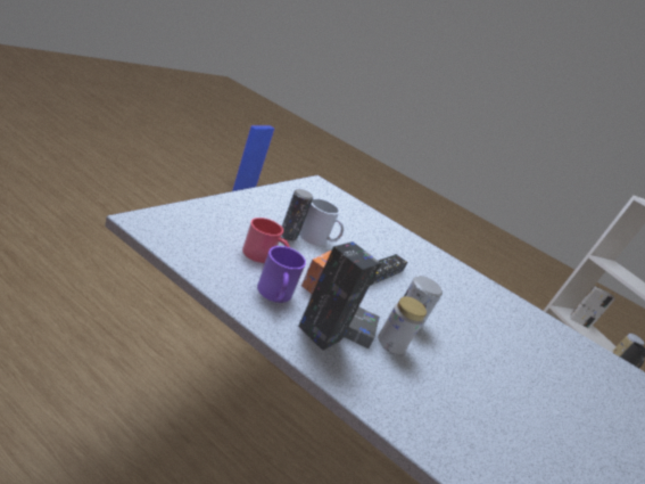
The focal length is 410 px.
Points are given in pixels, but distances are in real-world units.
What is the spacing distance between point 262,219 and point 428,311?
1.451 ft

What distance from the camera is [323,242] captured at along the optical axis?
1.145 m

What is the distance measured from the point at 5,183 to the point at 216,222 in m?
1.896

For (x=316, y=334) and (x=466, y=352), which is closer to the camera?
(x=316, y=334)

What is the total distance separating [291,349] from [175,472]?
2.876 ft

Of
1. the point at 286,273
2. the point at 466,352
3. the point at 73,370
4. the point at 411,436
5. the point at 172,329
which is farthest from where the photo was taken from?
the point at 172,329

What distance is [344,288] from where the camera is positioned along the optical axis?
735 millimetres

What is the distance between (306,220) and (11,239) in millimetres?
1599

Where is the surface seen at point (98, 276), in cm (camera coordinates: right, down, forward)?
(-102.7, 15.7, 194.0)

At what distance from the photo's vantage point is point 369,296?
3.327ft

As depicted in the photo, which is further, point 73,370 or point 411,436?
point 73,370

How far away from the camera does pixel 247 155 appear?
286.2cm

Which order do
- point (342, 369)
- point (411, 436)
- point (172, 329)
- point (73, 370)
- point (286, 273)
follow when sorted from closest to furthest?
point (411, 436), point (342, 369), point (286, 273), point (73, 370), point (172, 329)

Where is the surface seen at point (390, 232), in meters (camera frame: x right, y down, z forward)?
(0.234, -0.031, 1.407)

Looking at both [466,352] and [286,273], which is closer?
[286,273]

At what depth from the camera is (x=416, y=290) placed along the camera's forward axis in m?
0.917

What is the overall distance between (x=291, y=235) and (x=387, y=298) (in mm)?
298

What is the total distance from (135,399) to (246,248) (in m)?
0.898

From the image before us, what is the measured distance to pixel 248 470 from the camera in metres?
1.412

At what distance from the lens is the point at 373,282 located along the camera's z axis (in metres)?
1.066

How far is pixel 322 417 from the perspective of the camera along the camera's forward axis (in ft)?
5.592

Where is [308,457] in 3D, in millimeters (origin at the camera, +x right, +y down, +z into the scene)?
(-50, 796, 1532)

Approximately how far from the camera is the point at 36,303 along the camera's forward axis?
5.557 feet
